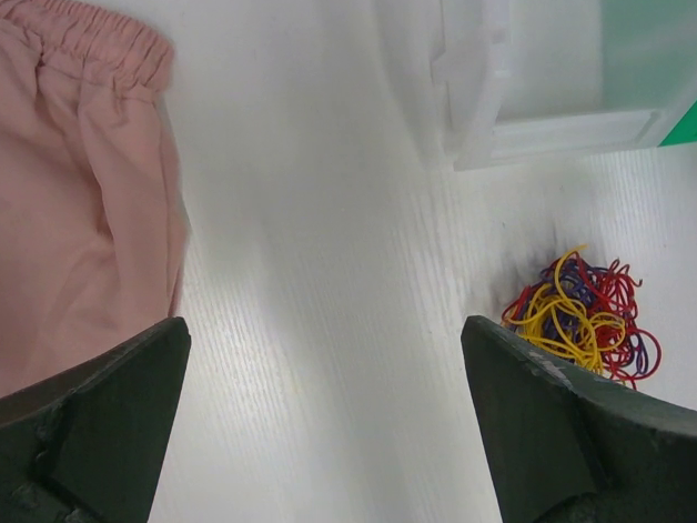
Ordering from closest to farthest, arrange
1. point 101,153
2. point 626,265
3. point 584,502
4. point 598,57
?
1. point 584,502
2. point 101,153
3. point 598,57
4. point 626,265

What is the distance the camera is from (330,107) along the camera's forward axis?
10.87 inches

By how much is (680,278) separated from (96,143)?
36.7 cm

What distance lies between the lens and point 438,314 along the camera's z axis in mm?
306

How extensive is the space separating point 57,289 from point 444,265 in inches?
8.63

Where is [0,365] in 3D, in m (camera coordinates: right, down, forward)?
(-0.178, 0.053, 0.236)

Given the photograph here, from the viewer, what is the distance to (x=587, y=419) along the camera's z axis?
7.8 centimetres

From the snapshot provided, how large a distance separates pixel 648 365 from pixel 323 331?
0.733ft

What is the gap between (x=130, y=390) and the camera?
0.102 m

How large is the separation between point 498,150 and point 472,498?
234 millimetres

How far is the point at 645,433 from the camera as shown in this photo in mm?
64

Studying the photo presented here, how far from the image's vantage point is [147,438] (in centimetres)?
11.1

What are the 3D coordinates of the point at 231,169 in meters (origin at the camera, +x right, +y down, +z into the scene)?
(-0.067, -0.053, 0.272)

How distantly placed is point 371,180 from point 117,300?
0.155 m

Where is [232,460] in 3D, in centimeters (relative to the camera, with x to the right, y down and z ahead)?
(-7.4, 12.5, 29.9)

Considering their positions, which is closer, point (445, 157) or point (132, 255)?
point (132, 255)

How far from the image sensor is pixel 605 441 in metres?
0.073

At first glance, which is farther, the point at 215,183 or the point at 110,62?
the point at 215,183

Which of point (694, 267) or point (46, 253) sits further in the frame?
point (694, 267)

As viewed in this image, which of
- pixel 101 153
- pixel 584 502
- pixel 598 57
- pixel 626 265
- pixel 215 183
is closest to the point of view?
pixel 584 502

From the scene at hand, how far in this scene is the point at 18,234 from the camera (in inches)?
8.63

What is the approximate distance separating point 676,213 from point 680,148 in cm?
4.2

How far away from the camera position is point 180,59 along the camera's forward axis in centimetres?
25.9
